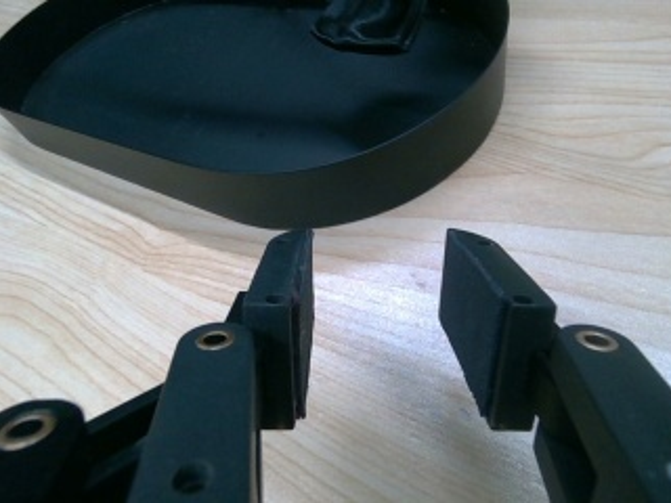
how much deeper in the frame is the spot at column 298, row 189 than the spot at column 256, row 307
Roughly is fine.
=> 3 inches
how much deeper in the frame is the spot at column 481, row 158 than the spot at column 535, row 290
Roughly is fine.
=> 4 inches
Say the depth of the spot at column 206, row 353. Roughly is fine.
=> 3 inches
